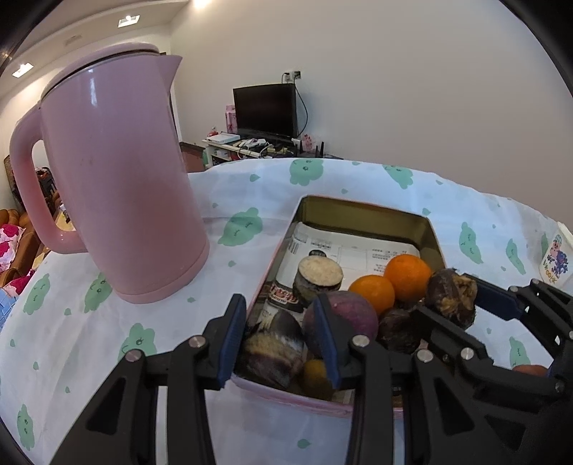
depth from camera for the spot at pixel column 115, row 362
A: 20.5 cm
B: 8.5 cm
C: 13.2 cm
C
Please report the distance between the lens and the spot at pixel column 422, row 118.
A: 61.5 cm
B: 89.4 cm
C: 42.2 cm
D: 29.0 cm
B
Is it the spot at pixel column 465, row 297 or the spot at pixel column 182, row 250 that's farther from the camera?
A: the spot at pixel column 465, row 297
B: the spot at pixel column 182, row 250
B
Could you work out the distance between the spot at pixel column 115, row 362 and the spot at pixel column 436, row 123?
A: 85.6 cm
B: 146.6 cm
B
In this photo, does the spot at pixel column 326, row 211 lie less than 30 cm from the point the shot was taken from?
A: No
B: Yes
B
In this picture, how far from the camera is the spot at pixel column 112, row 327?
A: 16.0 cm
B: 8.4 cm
A
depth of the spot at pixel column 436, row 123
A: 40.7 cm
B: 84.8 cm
B
